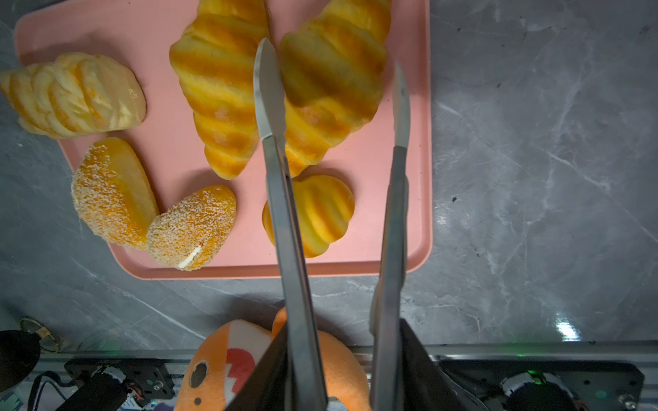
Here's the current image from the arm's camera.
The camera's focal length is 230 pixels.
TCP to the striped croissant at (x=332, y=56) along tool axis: 11cm.
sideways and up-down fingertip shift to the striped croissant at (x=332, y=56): Left 1cm / up 10cm.
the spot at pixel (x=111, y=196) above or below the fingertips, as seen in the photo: Above.
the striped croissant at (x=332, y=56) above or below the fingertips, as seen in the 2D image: Above.
